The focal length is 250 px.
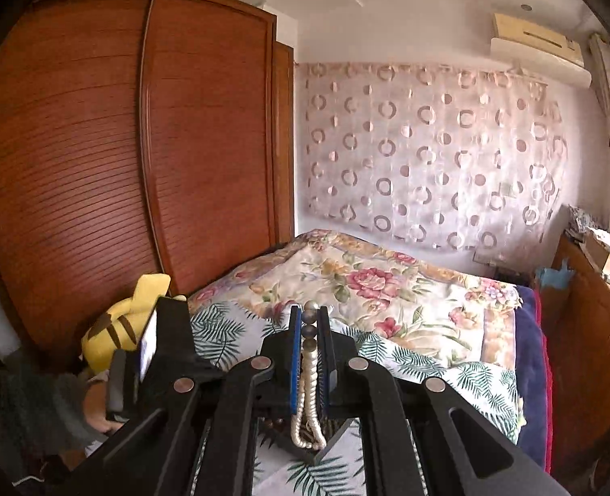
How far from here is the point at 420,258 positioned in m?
1.958

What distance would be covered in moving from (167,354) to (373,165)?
204.7 cm

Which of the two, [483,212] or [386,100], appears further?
[386,100]

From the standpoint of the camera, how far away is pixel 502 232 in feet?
4.795

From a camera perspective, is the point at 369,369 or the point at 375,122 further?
the point at 375,122

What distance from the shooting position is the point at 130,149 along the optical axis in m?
0.702

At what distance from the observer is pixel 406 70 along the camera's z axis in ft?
4.753

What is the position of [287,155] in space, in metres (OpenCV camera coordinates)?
(-0.163, -0.856, 2.205)

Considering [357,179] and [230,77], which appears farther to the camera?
[357,179]

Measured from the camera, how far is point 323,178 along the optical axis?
222.9cm

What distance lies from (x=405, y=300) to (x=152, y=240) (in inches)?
43.31

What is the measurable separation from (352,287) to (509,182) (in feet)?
4.822

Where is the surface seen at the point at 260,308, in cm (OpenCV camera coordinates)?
(-17.1, 22.9, 92.1)

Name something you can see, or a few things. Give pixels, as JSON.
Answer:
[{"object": "pearl necklace", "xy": [309, 389]}]

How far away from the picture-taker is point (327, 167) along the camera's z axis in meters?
2.165

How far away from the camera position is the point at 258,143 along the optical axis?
1.216m

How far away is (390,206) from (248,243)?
4.076ft

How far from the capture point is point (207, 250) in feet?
3.650
